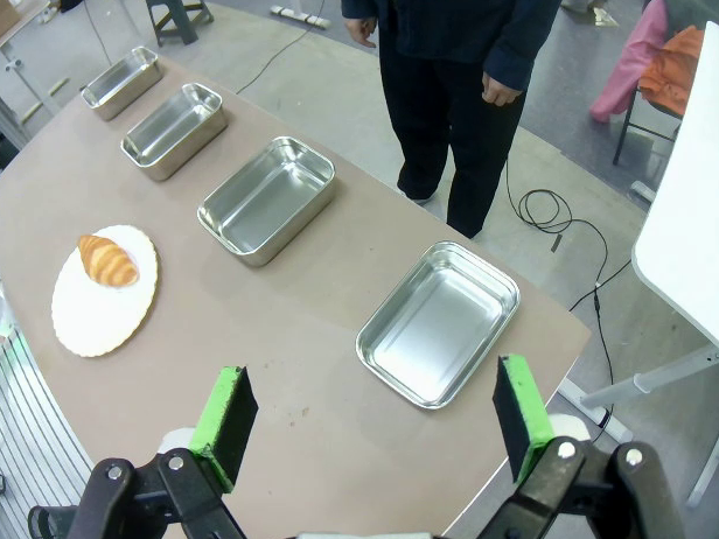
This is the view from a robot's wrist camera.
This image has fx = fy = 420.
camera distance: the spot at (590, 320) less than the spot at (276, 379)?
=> No
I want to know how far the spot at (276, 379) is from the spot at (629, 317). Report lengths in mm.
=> 1407
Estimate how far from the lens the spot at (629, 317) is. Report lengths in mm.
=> 1357
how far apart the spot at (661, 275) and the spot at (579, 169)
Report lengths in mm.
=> 1344
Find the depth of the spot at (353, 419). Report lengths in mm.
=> 478
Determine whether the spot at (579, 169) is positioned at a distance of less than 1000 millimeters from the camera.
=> No
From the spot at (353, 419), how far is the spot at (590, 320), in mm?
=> 1237
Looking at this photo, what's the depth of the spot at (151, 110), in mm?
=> 765
